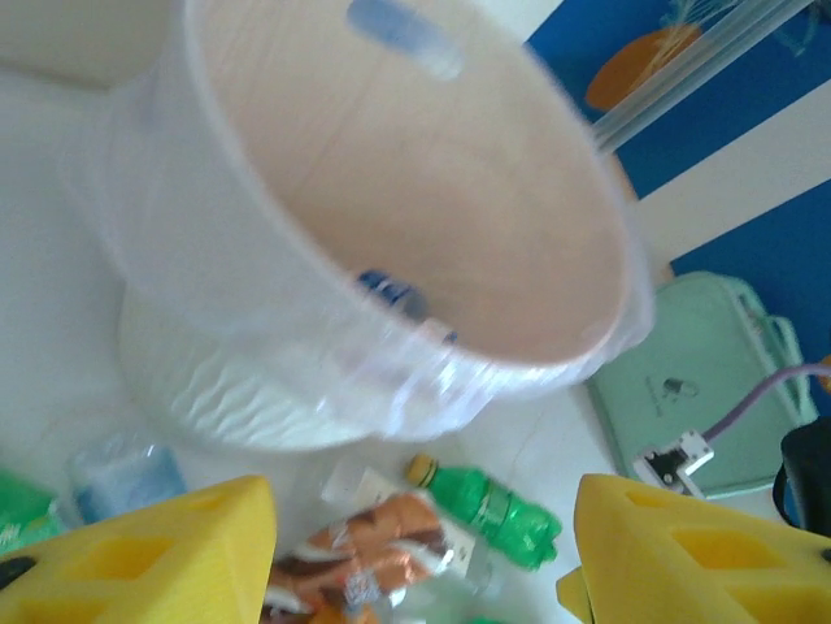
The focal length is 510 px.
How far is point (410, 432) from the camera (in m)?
0.232
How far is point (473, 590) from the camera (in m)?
0.444
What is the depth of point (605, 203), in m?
0.324
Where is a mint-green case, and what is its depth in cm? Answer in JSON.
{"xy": [714, 343], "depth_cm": 59.7}
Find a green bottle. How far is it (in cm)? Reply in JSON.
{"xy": [514, 525], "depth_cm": 47.9}
